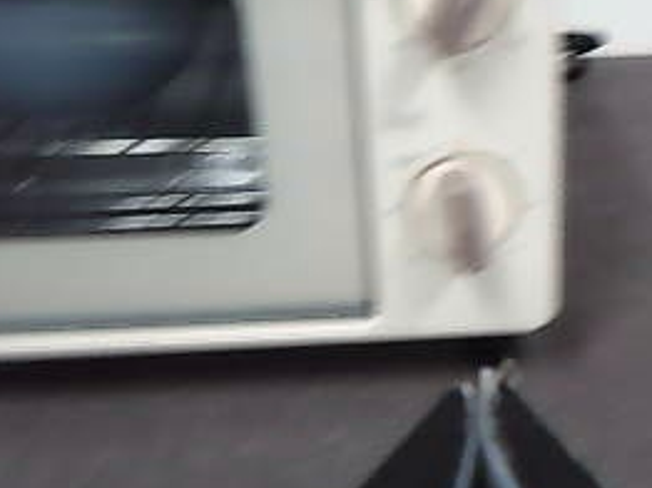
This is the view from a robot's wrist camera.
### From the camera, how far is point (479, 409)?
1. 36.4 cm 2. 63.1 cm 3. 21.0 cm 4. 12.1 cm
4

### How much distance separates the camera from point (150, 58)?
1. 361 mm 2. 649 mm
1

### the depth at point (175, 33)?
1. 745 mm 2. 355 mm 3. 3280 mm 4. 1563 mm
2

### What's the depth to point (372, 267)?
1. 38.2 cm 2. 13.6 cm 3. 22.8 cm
1

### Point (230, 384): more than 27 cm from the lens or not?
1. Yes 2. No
1

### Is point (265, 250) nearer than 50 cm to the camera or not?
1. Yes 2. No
1

